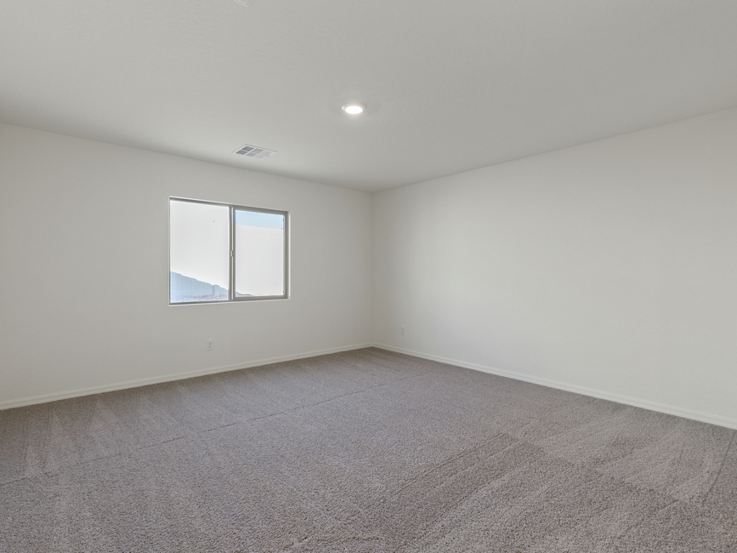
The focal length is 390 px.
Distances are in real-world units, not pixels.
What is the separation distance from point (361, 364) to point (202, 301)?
6.97 feet

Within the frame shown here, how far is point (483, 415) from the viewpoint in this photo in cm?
332

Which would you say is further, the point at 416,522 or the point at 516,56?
the point at 516,56

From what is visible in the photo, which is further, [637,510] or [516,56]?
[516,56]

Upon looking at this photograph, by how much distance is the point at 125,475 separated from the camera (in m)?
2.38

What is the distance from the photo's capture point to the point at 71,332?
12.5 feet

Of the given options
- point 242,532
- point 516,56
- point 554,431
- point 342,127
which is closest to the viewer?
point 242,532

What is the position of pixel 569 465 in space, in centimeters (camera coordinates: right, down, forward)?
(126, 119, 243)

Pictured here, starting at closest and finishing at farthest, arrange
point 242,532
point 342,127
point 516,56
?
point 242,532 → point 516,56 → point 342,127

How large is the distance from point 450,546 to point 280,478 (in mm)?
1068

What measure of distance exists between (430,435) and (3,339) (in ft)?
12.4

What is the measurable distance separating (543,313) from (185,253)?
413 centimetres

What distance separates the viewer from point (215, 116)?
10.8ft

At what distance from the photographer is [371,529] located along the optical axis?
6.09ft

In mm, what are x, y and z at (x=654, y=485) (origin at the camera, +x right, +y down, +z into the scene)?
(1641, 1195, 2201)

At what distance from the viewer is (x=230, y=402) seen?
3.69 meters

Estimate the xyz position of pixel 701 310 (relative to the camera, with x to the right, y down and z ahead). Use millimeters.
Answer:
(2760, 278, 3173)

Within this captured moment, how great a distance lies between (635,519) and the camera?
1907 mm

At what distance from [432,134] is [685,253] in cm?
241

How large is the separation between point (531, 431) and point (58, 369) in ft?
14.0

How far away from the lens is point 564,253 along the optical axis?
13.3 ft

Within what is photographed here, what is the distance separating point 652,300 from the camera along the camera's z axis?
11.3 feet

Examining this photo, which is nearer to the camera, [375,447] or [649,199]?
[375,447]
